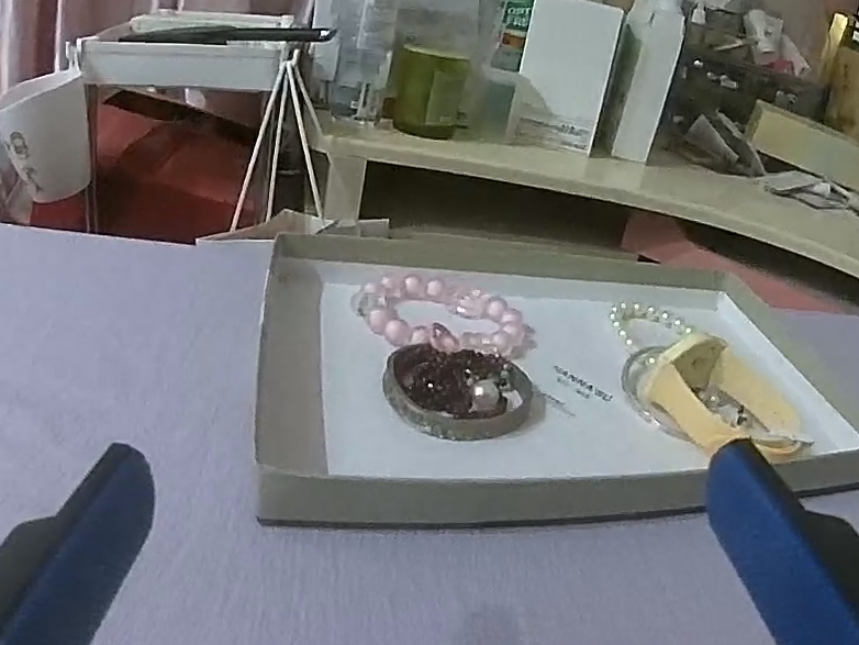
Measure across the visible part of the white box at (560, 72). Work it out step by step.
Actual size ≈ 10.9 cm
Opposite edges: (521, 64), (610, 82)
Apparent size = √((610 - 521)² + (82 - 64)²) = 91 px
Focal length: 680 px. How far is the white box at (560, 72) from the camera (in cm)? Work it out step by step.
Depth = focal length × actual size / apparent size = 680 × 10.9 / 91 = 81.5 cm
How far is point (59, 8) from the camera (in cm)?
82.5
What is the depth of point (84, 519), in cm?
8.1
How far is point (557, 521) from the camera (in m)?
0.24
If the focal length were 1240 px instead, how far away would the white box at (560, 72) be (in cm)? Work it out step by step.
Depth = focal length × actual size / apparent size = 1240 × 10.9 / 91 = 148.5 cm
